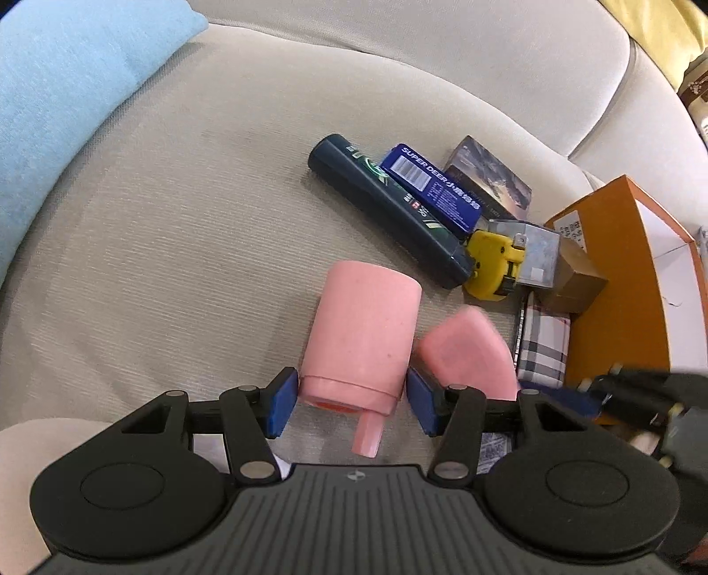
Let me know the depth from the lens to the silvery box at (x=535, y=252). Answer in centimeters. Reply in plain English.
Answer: Relative to the camera, the silvery box at (x=535, y=252) sits at a depth of 21.8 centimetres.
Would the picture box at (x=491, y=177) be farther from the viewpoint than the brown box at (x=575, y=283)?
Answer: Yes.
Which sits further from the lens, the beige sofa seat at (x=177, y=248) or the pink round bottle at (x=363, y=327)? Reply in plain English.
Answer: Of the pink round bottle at (x=363, y=327) and the beige sofa seat at (x=177, y=248), the more distant from the viewpoint is the beige sofa seat.
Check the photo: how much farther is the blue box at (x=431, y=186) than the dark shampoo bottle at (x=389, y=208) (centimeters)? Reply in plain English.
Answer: Measured from the camera, the blue box at (x=431, y=186) sits behind the dark shampoo bottle at (x=389, y=208) by 3.3 centimetres.
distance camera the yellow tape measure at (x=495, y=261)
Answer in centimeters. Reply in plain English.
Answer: The estimated depth of the yellow tape measure at (x=495, y=261) from the camera is 21.3 centimetres.
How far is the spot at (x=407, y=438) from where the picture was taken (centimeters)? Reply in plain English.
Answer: From the lens, the spot at (x=407, y=438) is about 18.7 centimetres away.
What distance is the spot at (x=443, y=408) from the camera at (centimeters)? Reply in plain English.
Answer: The estimated depth of the spot at (x=443, y=408) from the camera is 10.1 centimetres.
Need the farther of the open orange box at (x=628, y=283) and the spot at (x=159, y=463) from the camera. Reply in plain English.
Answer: Comparing how far the open orange box at (x=628, y=283) and the spot at (x=159, y=463) are from the camera, the farther is the open orange box at (x=628, y=283).
